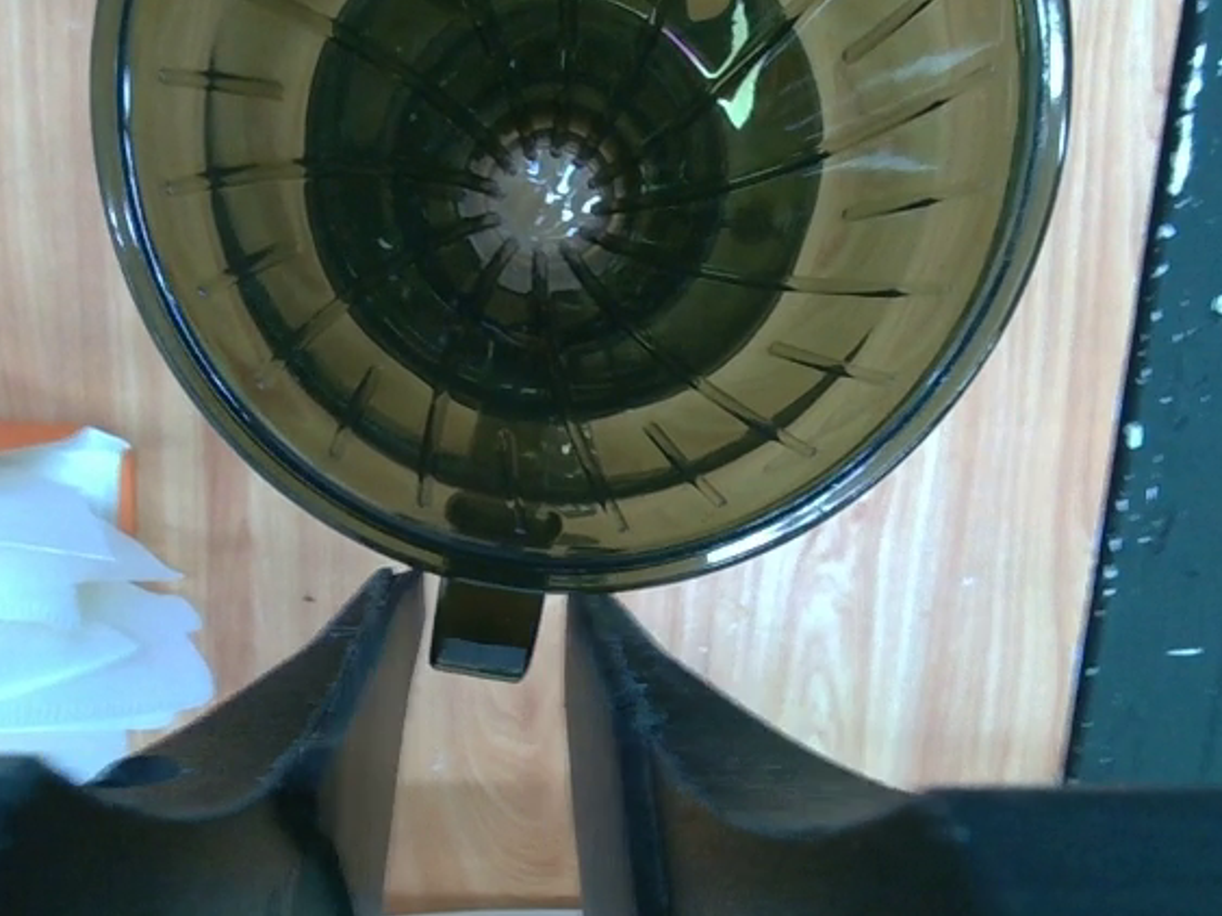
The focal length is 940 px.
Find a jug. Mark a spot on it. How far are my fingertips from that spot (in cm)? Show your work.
Where the fingertips would meet: pixel (485, 592), depth ≈ 14.9 cm
Jug: pixel (576, 218), depth ≈ 20.0 cm
Ahead = object depth - fingertip depth = 20.0 - 14.9 = 5.1 cm
Right of the fingertips ≈ 1.9 cm
Down from the fingertips ≈ -7.4 cm
Straight-line distance = √(ahead² + right² + down²) = √(5.1² + 1.9² + (-7.4)²) = 9.2 cm
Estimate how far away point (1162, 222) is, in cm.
26.8
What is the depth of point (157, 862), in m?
0.044
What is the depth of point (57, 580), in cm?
22.2
